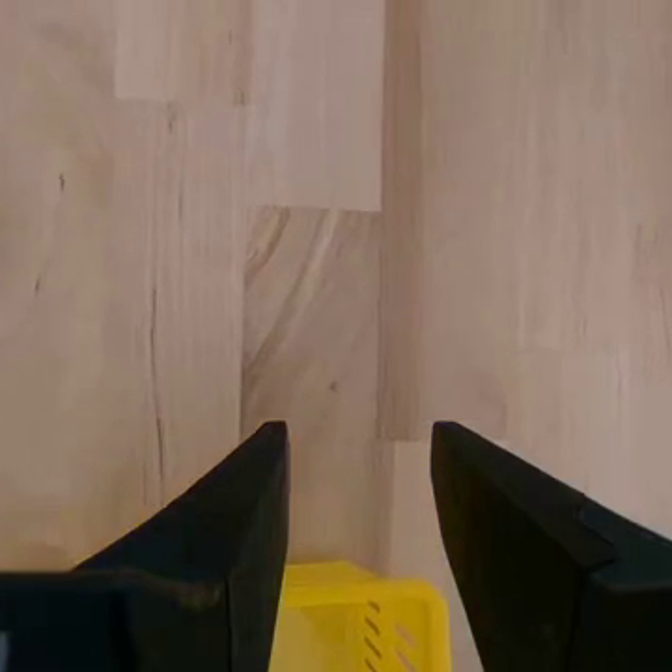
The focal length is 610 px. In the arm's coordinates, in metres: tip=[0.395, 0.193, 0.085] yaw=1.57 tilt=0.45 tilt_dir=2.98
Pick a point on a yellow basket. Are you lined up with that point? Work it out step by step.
Yellow basket: at (363, 622)
Spot straight below the gripper: (322, 419)
Error right in the picture ≈ 0.013 m
Error up in the picture ≈ -0.065 m
Picture right, in the arm's axes = (cos(yaw), sin(yaw)) = (cos(1.57), sin(1.57)) = (0.001, 1.000)
Picture up, in the arm's axes = (-sin(yaw), cos(yaw)) = (-1.000, 0.001)
Move = error right × picture right + error up × picture up = 0.013 × (0.001, 1.000) + (-0.065) × (-1.000, 0.001) = (0.065, 0.013) m
Target = tip + move = (0.395, 0.193) + (0.065, 0.013) = (0.460, 0.206) m
Distance to move = √(0.065² + 0.013²) = 0.066 m
Lined up (within 0.02 m)? 0.066 ≥ 0.02, so no
